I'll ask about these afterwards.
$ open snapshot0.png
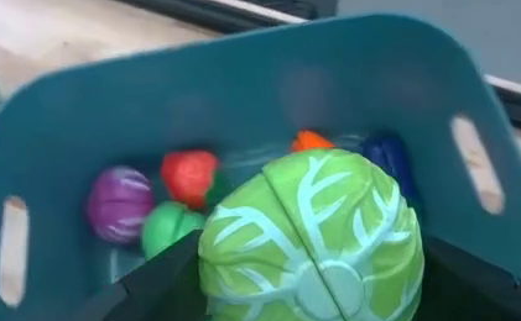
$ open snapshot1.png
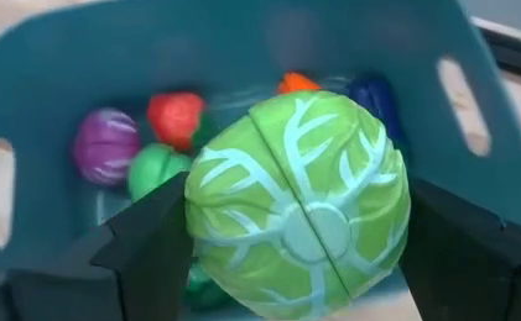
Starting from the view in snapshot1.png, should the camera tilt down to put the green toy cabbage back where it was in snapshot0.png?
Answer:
no
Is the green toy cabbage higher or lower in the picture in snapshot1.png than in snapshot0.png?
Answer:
higher
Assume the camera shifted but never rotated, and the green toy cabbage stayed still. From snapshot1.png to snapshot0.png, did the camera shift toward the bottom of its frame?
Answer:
no
